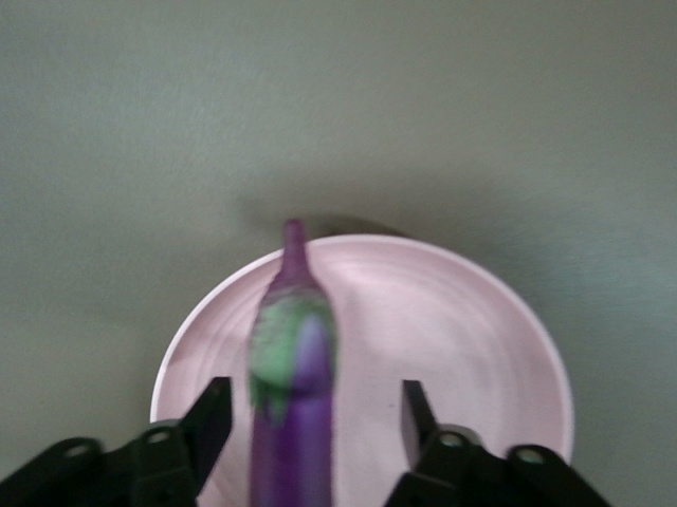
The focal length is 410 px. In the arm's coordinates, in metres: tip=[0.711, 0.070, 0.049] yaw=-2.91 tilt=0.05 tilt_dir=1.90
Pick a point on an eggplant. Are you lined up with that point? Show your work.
Eggplant: at (296, 380)
Going straight down, the gripper lands at: (316, 412)
Gap right in the picture ~ -0.006 m
Gap up in the picture ~ 0.019 m
Picture right, in the arm's axes = (cos(yaw), sin(yaw)) = (cos(-2.91), sin(-2.91)) = (-0.973, -0.230)
Picture up, in the arm's axes = (-sin(yaw), cos(yaw)) = (0.230, -0.973)
Move = gap right * picture right + gap up * picture up = -0.006 * (-0.973, -0.230) + 0.019 * (0.230, -0.973) = (0.010, -0.017) m
New position = tip + move = (0.711, 0.070) + (0.010, -0.017) = (0.721, 0.053) m
Length of the move = sqrt(0.010**2 + (-0.017)**2) = 0.01972 m
Lined up (within 0.02 m)? 0.01972 < 0.02, so yes
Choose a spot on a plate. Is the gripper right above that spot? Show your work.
Plate: at (455, 327)
Going straight down, the gripper lands at: (316, 412)
Gap right in the picture ~ 0.068 m
Gap up in the picture ~ 0.021 m
Picture right, in the arm's axes = (cos(yaw), sin(yaw)) = (cos(-2.91), sin(-2.91)) = (-0.973, -0.230)
Picture up, in the arm's axes = (-sin(yaw), cos(yaw)) = (0.230, -0.973)
Move = gap right * picture right + gap up * picture up = 0.068 * (-0.973, -0.230) + 0.021 * (0.230, -0.973) = (-0.061, -0.036) m
New position = tip + move = (0.711, 0.070) + (-0.061, -0.036) = (0.650, 0.034) m
Length of the move = sqrt((-0.061)**2 + (-0.036)**2) = 0.071 m
Lined up (within 0.02 m)? 0.071 >= 0.02, so no
